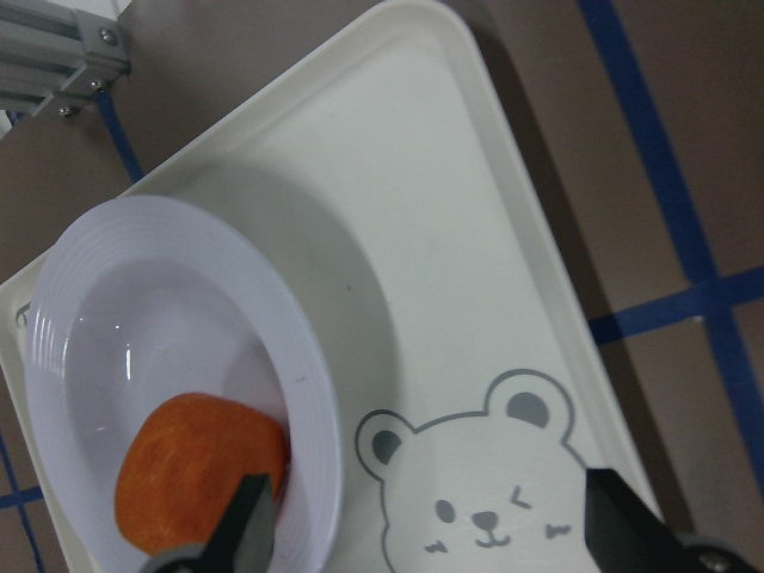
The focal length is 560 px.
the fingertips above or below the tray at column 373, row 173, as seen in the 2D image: Below
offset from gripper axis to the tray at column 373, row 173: Left by 1.7 centimetres, up by 9.7 centimetres
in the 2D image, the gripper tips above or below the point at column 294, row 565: Above
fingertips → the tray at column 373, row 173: 13.3 centimetres
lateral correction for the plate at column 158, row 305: Left
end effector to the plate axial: 13.2 centimetres
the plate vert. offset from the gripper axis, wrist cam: Up by 3.4 centimetres
